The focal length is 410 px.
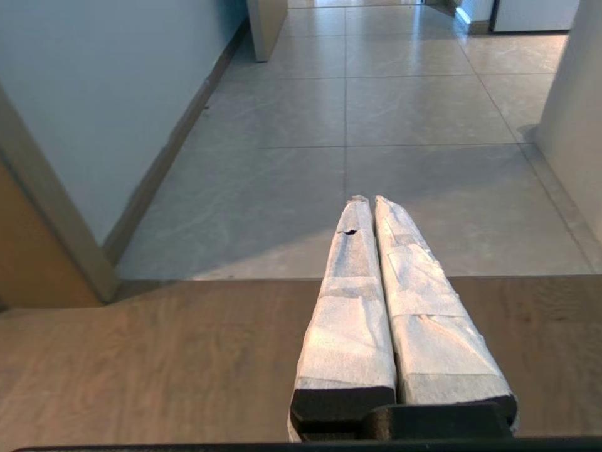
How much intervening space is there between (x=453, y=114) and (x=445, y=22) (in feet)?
3.937

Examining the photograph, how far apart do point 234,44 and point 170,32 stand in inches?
33.25

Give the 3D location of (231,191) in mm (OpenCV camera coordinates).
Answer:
(-214, -104, 1285)

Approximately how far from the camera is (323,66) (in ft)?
6.608

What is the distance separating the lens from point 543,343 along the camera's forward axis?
31.65 inches

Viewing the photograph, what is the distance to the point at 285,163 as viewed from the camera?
4.552 ft

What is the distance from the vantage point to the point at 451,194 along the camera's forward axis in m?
1.194

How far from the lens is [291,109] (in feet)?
5.528

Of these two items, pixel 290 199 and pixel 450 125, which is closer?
pixel 290 199

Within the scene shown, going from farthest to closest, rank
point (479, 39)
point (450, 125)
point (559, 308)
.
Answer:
point (479, 39) → point (450, 125) → point (559, 308)

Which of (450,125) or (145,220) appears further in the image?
(450,125)

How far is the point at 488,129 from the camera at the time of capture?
145.8 centimetres

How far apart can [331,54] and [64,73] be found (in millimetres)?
1480

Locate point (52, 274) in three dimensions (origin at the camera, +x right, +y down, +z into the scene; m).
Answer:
(-0.537, 0.105, 0.926)

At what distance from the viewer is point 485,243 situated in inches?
40.61

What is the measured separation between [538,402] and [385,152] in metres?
0.905

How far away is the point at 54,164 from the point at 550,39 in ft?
7.819

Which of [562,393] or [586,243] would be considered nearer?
[562,393]

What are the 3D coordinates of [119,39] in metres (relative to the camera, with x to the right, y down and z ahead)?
(-0.485, -0.498, 1.139)

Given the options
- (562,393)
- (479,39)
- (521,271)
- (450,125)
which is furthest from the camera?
(479,39)

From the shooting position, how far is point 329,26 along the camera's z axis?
8.174 ft

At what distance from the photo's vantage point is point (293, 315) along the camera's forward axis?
91.7 cm

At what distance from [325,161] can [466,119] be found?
0.605 m
